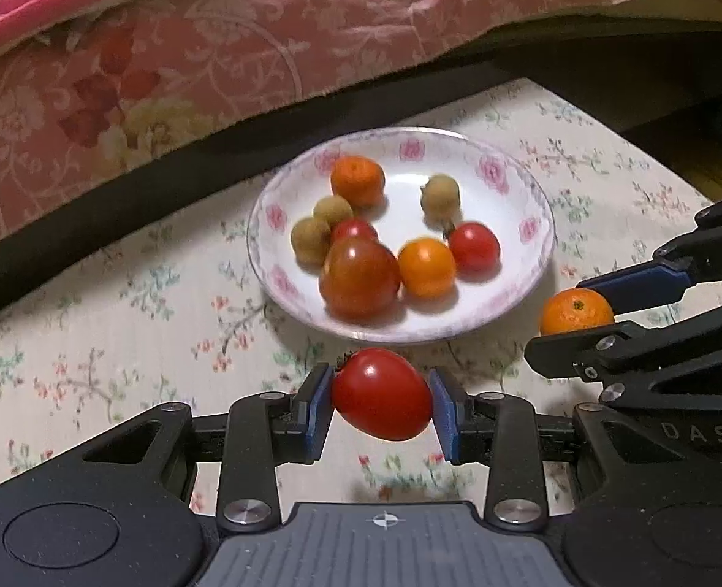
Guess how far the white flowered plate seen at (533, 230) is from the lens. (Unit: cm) around 25.8 cm
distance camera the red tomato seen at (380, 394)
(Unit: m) around 0.138 m
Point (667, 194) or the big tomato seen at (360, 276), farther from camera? point (667, 194)
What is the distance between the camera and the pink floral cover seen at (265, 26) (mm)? around 288 mm
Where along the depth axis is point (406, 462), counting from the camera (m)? around 0.206 m
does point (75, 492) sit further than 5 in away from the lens no
